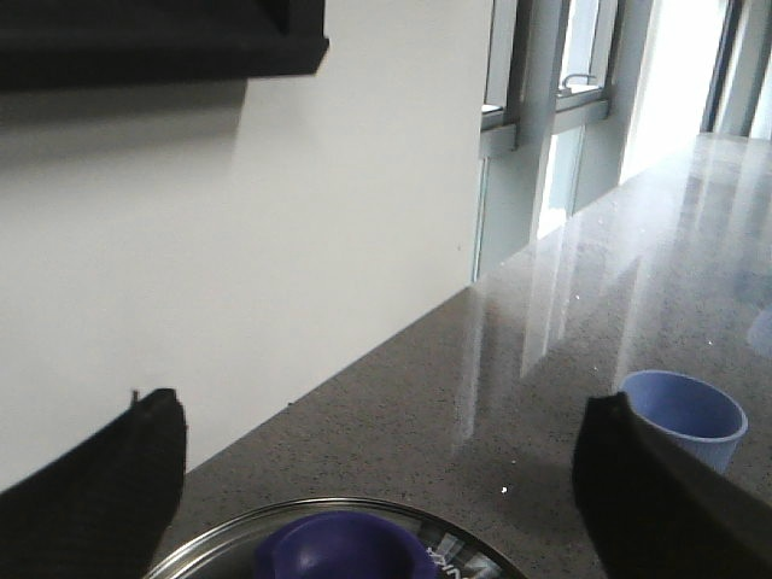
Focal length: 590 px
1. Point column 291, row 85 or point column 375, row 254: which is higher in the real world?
Point column 291, row 85 is higher.
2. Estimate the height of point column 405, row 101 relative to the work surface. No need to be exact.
It's 260 mm up.
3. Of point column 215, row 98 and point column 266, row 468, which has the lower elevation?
Point column 266, row 468 is lower.
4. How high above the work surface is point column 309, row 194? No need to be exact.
Its height is 198 mm.
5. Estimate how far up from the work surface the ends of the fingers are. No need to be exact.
I'd estimate 271 mm.
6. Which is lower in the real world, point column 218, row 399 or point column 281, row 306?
Point column 218, row 399 is lower.
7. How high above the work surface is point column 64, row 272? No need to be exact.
Its height is 195 mm.
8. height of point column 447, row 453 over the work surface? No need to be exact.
It's 0 mm up.
